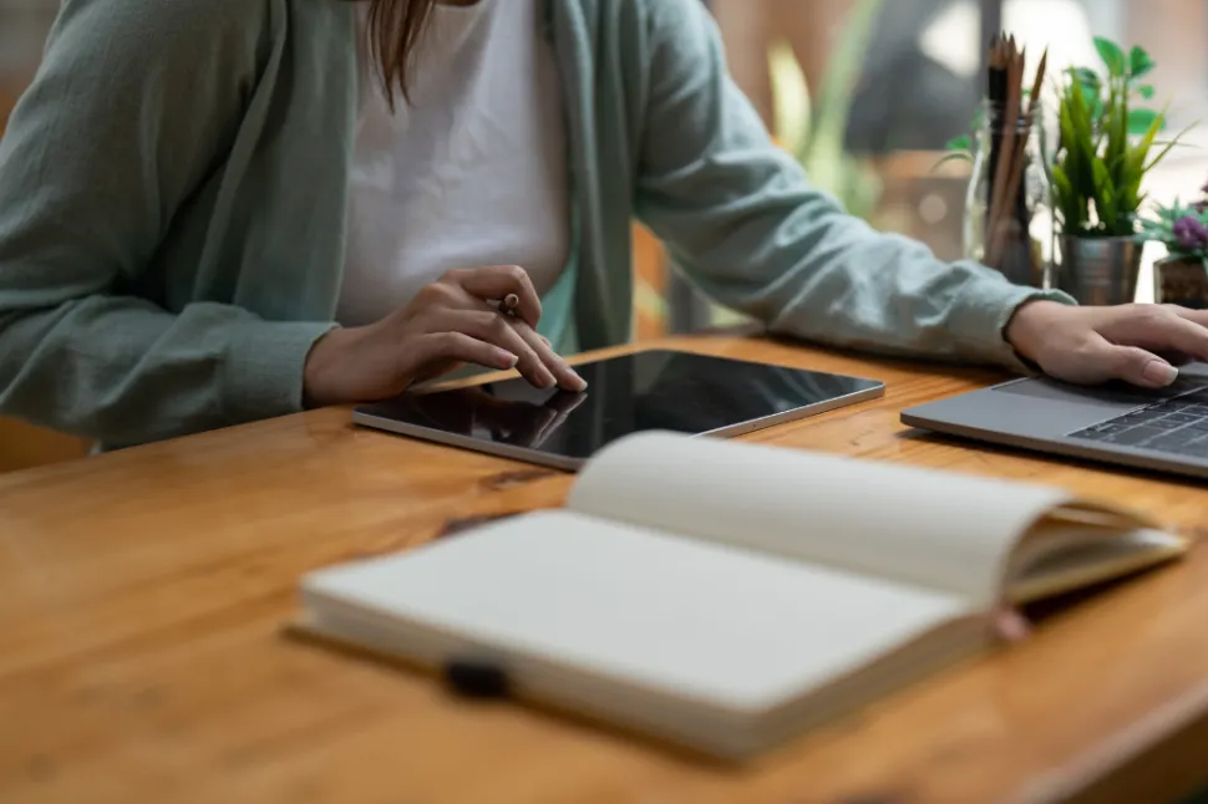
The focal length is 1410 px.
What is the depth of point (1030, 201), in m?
1.208
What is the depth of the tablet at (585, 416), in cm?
93.2
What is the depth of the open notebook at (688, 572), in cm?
52.5
